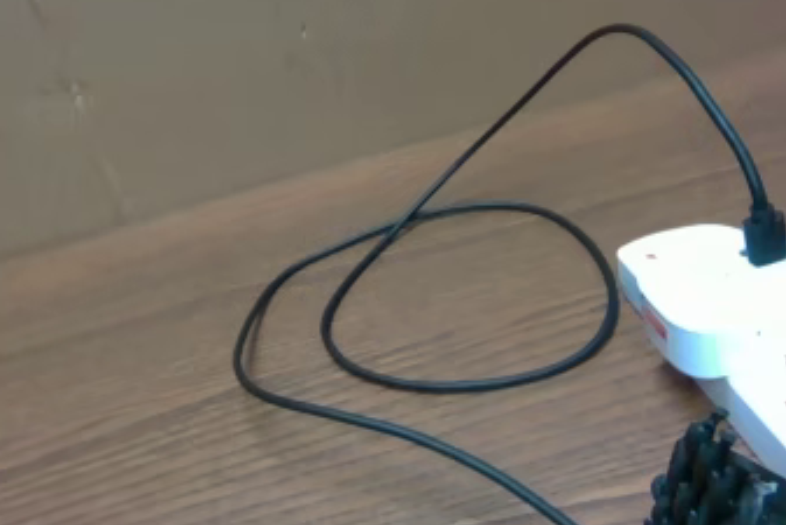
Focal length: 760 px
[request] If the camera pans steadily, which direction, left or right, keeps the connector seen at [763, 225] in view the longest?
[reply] right
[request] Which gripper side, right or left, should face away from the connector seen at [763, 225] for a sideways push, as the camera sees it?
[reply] left
